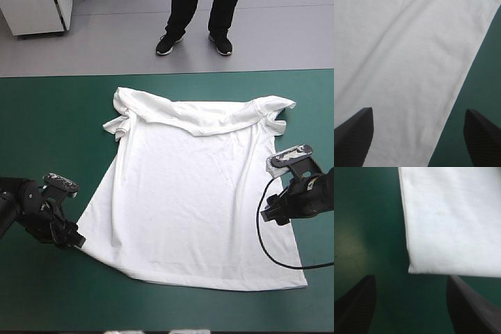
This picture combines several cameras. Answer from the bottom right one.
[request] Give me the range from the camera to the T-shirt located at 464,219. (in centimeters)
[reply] approx. 13.9 centimeters
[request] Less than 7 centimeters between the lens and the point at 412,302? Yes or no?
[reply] no
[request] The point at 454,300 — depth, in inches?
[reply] approx. 4.1 inches
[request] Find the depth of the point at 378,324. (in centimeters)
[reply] approx. 16.6 centimeters
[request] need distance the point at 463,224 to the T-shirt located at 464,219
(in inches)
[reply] approx. 0.2 inches
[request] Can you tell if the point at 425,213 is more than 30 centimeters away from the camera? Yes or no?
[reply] no
